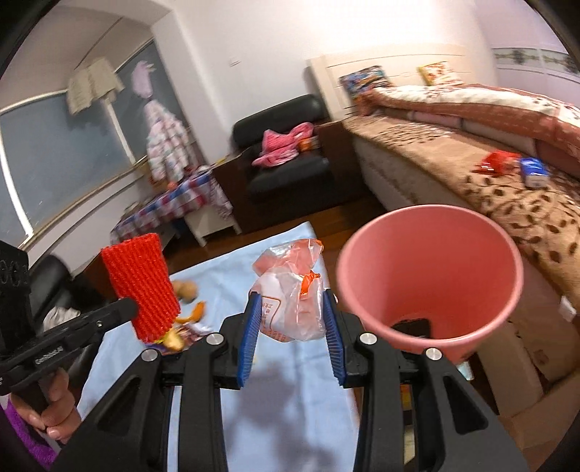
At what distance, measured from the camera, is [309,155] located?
1.446 metres

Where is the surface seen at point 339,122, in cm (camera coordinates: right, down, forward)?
(28.9, -70.2, 119.3)

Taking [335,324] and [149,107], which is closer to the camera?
[335,324]

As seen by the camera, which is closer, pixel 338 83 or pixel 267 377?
pixel 267 377

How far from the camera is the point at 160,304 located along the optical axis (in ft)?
0.567

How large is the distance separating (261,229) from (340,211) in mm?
577

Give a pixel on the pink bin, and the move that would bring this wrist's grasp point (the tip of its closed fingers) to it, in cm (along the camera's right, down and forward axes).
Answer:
(431, 276), offset (23.9, 2.7, 19.5)

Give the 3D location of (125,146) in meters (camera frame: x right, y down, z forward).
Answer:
(-1.942, -1.088, 1.912)

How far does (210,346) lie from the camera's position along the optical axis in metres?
0.073

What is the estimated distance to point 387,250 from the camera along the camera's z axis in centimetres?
31.4

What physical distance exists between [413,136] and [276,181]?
912 mm

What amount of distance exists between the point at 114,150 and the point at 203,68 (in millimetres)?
1321

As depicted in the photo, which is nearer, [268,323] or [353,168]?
[268,323]

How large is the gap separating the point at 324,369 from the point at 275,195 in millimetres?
1332

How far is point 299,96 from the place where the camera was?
1.663 m

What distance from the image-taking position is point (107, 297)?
87.4 centimetres

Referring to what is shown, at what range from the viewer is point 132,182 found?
2.025 meters

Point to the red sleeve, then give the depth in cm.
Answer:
[139, 287], 15.5 cm

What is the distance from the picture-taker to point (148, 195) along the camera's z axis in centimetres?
217.1
